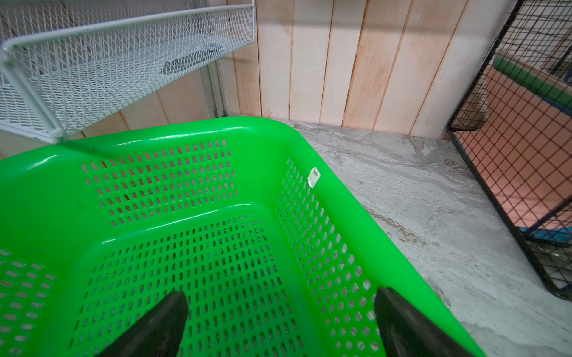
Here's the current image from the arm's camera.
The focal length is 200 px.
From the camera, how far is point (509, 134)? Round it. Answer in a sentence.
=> Point (509, 134) sits about 26cm away.
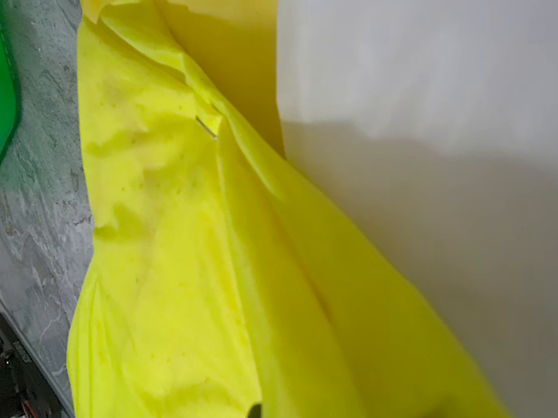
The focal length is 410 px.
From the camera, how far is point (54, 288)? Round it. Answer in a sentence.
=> Point (54, 288) sits about 38cm away.
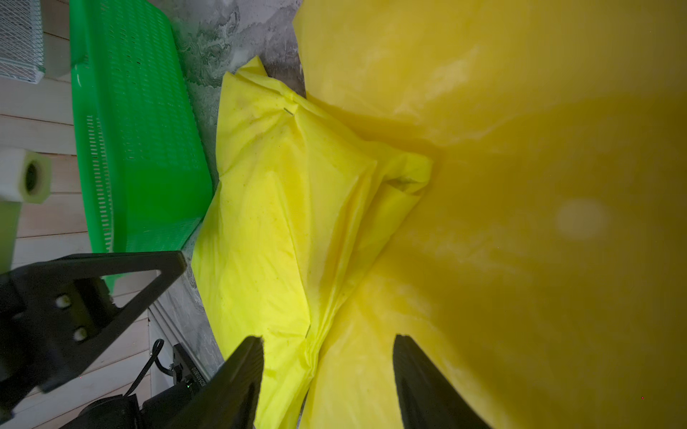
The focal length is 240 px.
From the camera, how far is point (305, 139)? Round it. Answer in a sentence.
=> Point (305, 139) sits about 12cm away.
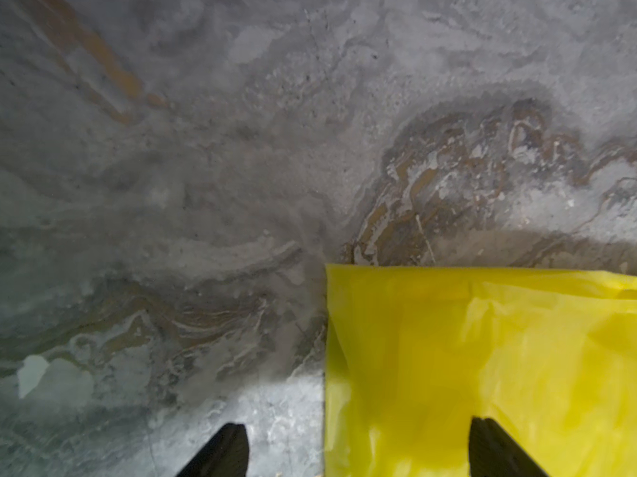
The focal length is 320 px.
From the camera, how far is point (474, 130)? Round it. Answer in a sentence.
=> Point (474, 130) sits about 12cm away.
